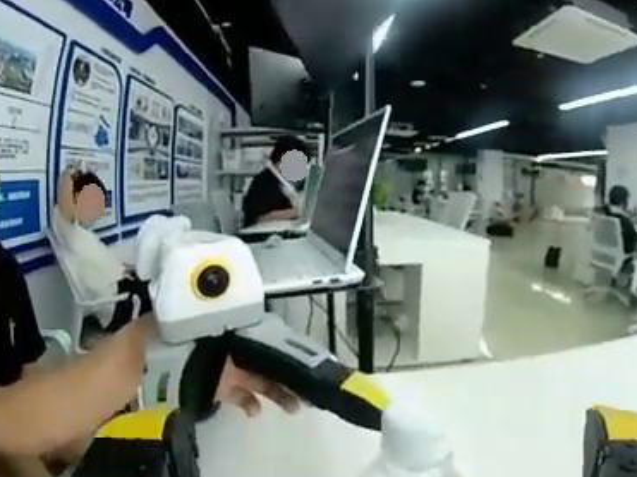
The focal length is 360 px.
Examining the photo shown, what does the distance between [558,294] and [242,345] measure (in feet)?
12.35

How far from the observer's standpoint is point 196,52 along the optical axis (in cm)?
346.1

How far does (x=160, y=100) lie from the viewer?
2805 millimetres

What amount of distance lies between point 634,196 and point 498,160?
203.4cm

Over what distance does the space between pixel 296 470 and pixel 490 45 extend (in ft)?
13.15

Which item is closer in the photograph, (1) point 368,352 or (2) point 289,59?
(1) point 368,352

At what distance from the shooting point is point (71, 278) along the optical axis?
1321 mm

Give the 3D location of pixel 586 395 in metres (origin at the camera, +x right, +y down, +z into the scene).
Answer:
(0.357, 0.218, 0.363)

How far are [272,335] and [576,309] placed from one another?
3.33 metres

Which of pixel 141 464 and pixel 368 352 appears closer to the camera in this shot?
pixel 141 464

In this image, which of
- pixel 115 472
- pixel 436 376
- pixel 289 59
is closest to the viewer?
pixel 115 472

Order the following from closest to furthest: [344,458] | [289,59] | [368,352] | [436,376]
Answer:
[344,458]
[436,376]
[368,352]
[289,59]

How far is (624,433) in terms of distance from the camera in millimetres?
60

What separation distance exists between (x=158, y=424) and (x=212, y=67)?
4659 mm

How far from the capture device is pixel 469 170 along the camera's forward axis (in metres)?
4.74

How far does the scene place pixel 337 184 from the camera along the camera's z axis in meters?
0.65

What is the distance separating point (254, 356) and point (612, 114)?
18.523 ft

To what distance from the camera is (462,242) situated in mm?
1731

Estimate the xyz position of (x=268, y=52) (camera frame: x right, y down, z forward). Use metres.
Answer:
(-0.228, -0.755, 1.344)

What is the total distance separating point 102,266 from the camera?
4.913ft

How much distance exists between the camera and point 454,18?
274.5 cm

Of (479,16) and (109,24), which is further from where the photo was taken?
(479,16)

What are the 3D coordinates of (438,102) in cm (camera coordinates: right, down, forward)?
(166.9, -199.1, 477.9)
